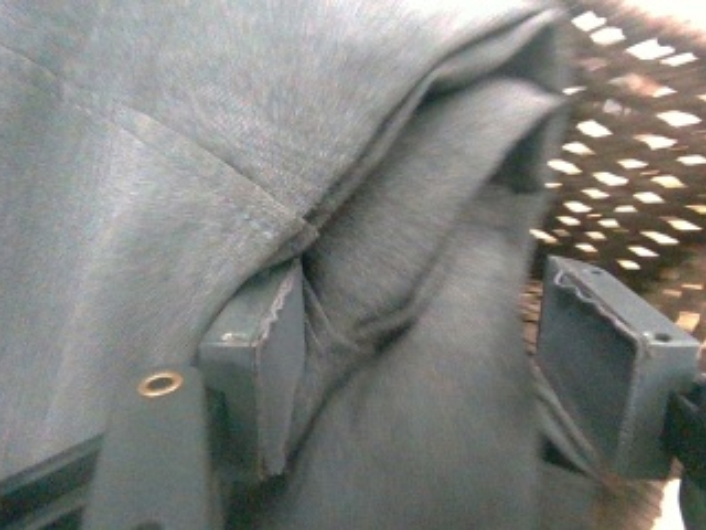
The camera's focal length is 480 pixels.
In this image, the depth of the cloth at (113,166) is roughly 12 cm.
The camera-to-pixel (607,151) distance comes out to 15 cm.
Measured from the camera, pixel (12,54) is 12 cm away.
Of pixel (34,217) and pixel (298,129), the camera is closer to pixel (298,129).
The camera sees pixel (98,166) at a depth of 13 cm.
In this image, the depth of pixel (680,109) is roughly 13 cm.
